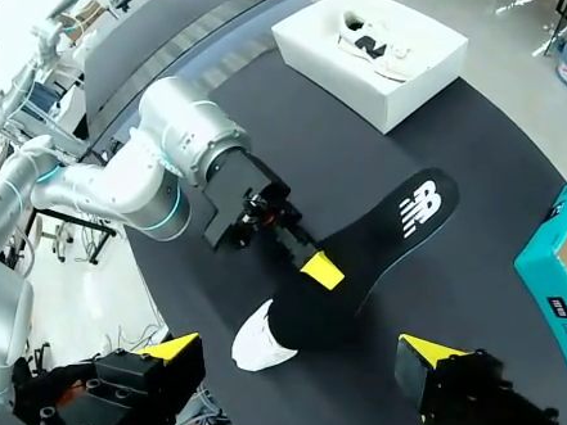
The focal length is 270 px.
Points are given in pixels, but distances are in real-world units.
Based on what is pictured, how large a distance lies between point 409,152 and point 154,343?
125.2 centimetres

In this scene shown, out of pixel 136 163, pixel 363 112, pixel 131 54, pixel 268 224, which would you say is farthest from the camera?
pixel 131 54

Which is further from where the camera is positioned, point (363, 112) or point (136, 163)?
point (363, 112)

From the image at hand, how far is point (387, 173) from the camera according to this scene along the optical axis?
20.73 inches

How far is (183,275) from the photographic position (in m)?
0.60

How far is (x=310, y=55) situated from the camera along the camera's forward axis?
1.793ft

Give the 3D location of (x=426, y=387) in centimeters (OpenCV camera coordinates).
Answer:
(4.9, 5.9, 6.9)

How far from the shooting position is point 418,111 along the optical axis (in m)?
0.55

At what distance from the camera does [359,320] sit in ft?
1.51

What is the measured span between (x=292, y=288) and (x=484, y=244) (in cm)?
41.2

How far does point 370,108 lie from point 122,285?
1.88 metres

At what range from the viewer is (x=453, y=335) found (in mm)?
396

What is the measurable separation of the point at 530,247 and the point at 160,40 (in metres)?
1.59

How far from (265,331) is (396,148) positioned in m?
0.45

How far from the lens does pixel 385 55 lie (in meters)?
0.55

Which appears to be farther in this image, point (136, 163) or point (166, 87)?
point (166, 87)

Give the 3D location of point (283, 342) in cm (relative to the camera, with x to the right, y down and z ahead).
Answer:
(-0.1, 14.9, 28.6)

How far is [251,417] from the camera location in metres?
0.46

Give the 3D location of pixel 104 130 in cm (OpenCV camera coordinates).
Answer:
(-76.9, -37.3, 94.1)

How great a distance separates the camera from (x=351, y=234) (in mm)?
264

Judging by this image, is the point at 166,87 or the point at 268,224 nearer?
the point at 268,224

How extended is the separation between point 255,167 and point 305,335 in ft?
0.63

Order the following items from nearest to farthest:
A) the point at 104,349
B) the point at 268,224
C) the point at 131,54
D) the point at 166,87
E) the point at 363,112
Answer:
the point at 268,224
the point at 166,87
the point at 363,112
the point at 131,54
the point at 104,349
